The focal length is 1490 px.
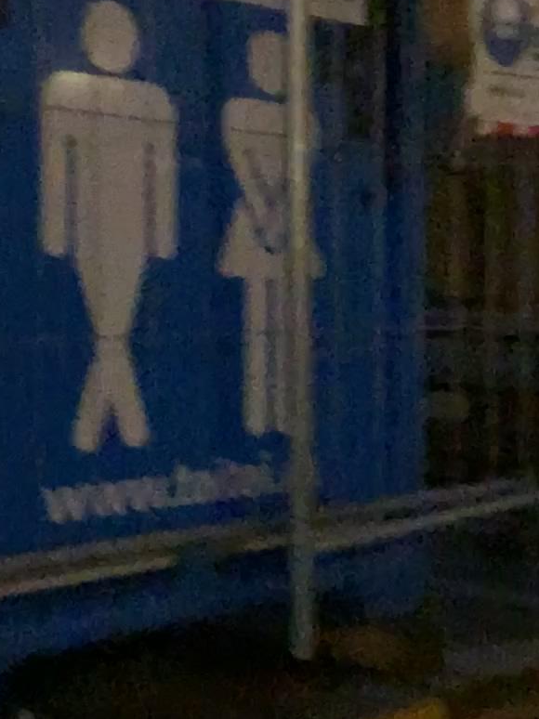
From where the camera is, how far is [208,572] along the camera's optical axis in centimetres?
234

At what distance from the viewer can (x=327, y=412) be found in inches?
96.4

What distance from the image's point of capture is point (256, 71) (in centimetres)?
231

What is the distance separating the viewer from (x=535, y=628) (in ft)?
9.54

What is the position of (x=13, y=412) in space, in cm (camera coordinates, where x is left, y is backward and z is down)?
(34, -201, 7)

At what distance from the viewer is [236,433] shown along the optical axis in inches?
91.3

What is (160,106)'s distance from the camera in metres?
2.16

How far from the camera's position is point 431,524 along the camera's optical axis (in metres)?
2.53

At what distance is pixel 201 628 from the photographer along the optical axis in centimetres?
266

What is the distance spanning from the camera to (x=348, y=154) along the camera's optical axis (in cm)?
242
